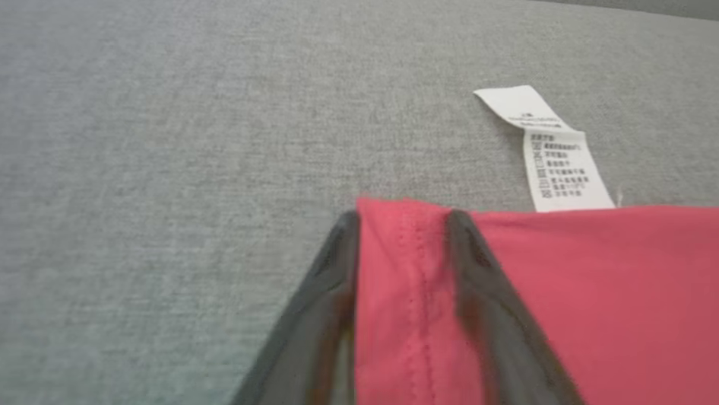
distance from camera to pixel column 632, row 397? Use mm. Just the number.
75
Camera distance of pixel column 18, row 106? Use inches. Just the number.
4.8
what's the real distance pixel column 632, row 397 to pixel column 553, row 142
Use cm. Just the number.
7.6
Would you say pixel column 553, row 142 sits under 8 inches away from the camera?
yep
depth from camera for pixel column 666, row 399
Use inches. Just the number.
2.9
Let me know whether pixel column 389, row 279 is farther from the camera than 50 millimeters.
yep
